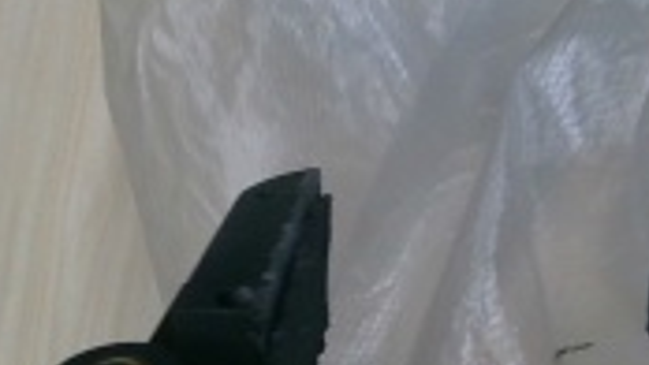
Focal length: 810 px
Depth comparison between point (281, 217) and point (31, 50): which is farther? point (31, 50)
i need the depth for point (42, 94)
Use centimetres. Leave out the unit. 33.6
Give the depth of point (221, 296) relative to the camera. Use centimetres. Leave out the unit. 7.7
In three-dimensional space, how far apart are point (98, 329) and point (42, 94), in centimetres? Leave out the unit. 9.8
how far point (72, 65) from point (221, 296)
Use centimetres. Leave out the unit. 28.0
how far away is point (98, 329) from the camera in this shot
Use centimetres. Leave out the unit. 30.7
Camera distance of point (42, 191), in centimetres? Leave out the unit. 32.6
